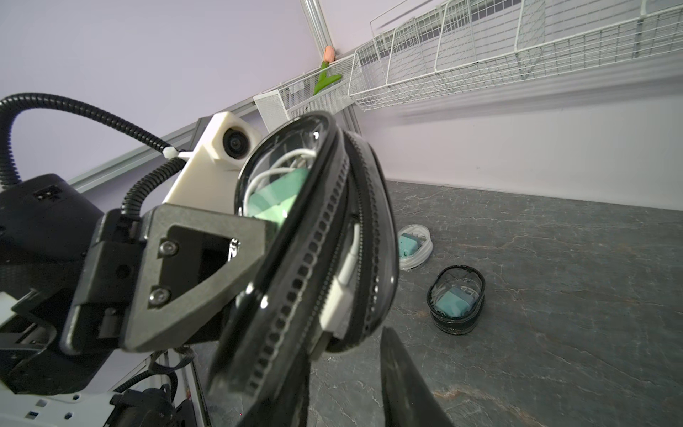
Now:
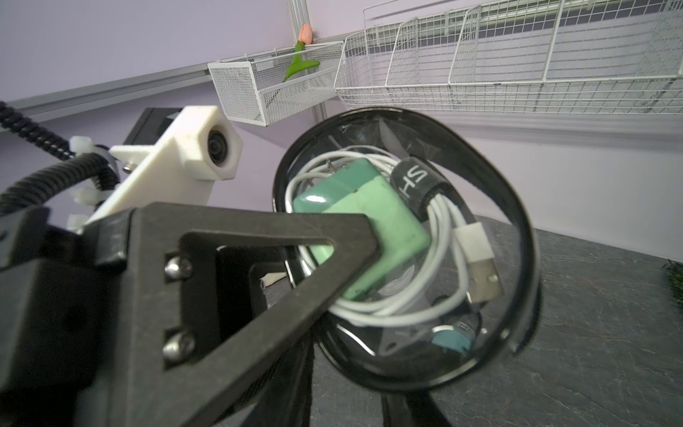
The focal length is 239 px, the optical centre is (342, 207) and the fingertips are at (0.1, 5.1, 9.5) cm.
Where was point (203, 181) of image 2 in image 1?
[232, 171]
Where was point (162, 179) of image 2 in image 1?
[201, 175]
